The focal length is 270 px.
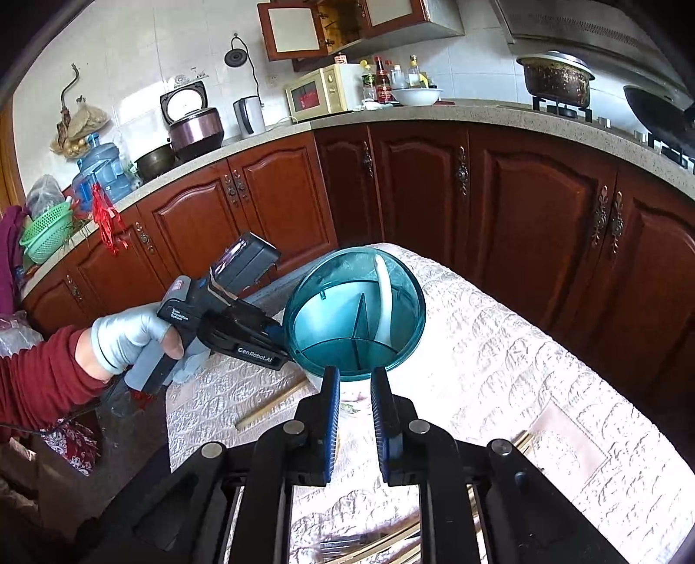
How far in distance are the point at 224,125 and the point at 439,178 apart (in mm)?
1325

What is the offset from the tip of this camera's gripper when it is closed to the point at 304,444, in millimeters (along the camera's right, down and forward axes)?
(-15, 6, -54)

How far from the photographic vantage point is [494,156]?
53.0 centimetres

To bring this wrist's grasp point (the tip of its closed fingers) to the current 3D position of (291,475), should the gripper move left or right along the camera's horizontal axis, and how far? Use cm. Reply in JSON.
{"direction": "left", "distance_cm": 1.8}

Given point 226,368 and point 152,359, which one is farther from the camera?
point 226,368

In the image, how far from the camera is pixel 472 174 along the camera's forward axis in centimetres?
61.3

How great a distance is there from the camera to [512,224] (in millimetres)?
603

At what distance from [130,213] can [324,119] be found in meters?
0.898

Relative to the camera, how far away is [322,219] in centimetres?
133.5

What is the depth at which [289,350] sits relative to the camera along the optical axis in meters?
0.211

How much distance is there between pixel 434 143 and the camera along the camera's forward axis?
2.129 ft

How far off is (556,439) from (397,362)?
0.195 m

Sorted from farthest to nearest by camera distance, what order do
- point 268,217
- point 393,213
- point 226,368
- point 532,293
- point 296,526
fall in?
point 268,217 → point 393,213 → point 532,293 → point 226,368 → point 296,526

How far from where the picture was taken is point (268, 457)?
6.4 centimetres

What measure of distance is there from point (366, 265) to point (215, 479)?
226 millimetres

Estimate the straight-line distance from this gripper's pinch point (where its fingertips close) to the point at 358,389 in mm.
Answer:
72

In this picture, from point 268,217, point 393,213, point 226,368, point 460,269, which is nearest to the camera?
point 226,368

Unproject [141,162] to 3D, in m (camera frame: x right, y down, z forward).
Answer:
(-1.013, -0.708, 0.856)

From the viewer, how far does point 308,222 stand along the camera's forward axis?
51.11 inches

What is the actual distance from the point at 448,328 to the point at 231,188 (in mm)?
1063

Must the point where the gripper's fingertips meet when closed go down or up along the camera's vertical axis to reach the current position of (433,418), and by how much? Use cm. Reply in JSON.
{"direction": "down", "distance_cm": 7.9}

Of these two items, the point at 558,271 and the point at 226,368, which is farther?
the point at 558,271

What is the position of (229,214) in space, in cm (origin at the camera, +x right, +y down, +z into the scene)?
(-52.7, -40.9, 103.3)

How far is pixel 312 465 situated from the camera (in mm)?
67

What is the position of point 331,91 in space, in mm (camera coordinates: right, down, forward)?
(-95, -1095, 1020)

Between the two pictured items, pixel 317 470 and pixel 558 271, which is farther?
pixel 558 271

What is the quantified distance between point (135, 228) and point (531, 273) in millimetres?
1412
